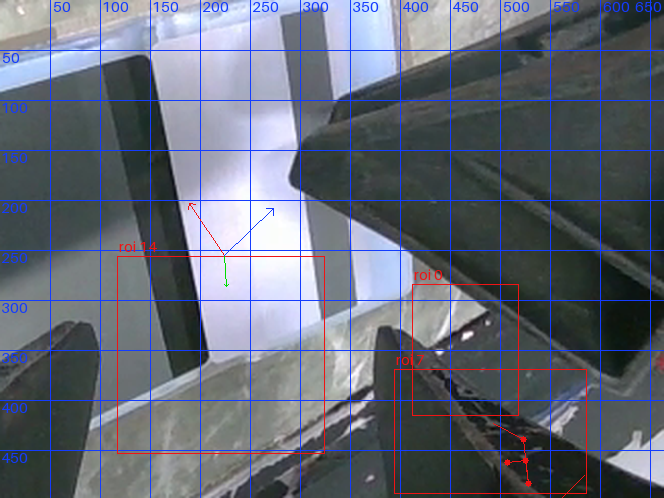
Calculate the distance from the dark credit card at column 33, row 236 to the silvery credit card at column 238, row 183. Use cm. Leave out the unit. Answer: 5.5
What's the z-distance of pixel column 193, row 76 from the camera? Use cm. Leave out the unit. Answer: 19.2
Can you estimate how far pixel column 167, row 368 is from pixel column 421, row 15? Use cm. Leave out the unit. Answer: 12.7
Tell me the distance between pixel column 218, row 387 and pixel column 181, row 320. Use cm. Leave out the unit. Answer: 3.1
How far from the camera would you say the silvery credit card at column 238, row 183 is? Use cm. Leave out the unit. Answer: 20.7
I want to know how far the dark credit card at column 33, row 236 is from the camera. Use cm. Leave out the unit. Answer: 17.7
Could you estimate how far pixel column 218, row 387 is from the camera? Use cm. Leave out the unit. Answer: 23.2
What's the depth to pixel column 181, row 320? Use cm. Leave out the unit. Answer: 21.1
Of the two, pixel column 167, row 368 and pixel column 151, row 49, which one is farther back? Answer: pixel column 167, row 368
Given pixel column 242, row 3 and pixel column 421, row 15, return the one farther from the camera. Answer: pixel column 421, row 15
